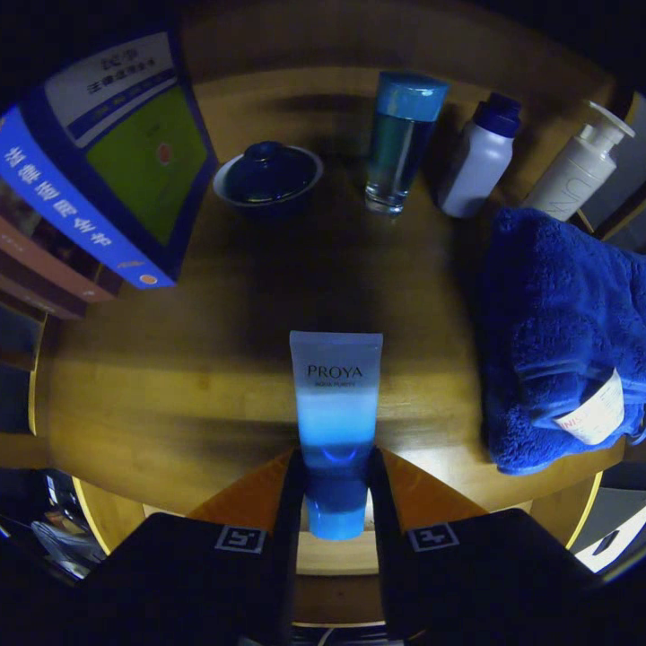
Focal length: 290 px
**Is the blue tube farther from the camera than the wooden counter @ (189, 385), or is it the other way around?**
the wooden counter

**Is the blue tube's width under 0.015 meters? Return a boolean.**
false

